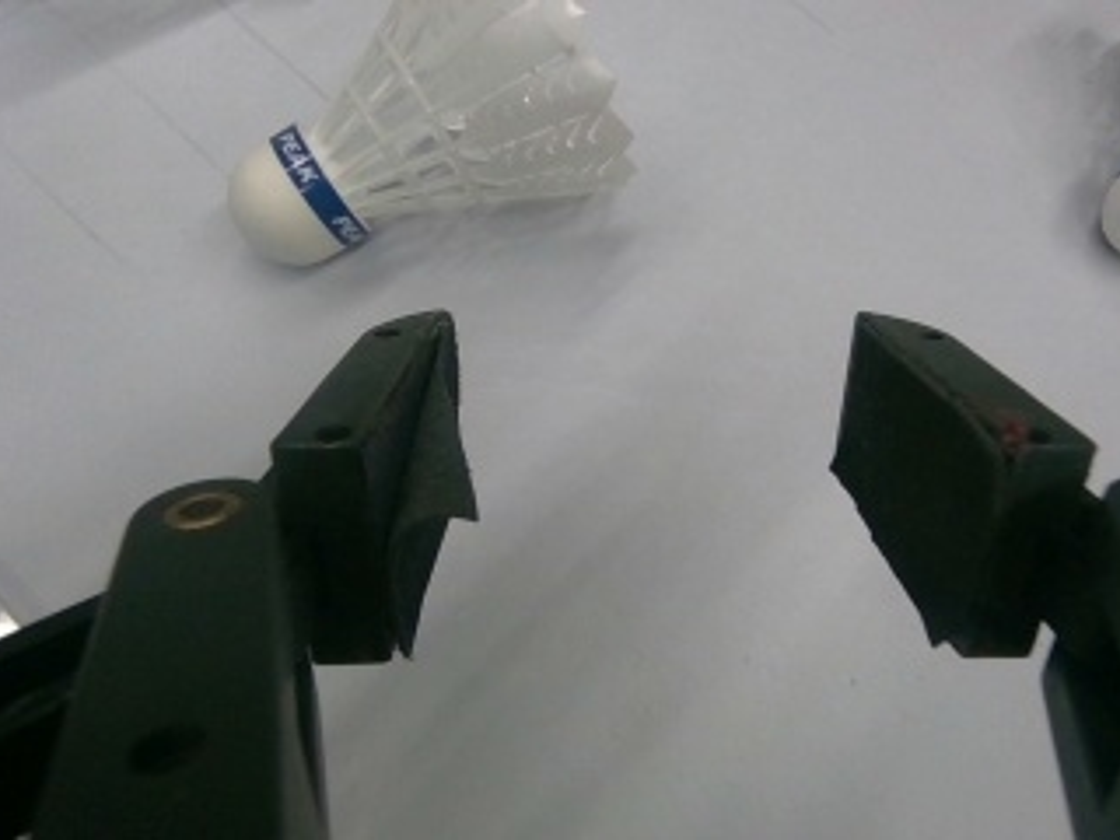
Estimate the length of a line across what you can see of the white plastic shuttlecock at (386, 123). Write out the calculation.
True size ≈ 7.4 cm
Opposite edges: (247, 159), (603, 69)
Size in pixels = sqrt((603 - 247)^2 + (159 - 69)^2) = 367 px
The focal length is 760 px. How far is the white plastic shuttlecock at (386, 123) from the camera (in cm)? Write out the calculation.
Distance from the camera = focal length * true size / size in pixels = 760 * 7.4 / 367 = 15.3 cm
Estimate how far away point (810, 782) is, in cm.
15.1
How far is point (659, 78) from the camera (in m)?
0.200
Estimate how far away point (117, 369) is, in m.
0.156
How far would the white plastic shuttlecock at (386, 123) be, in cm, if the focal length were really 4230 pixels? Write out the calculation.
Distance from the camera = focal length * true size / size in pixels = 4230 * 7.4 / 367 = 85.3 cm
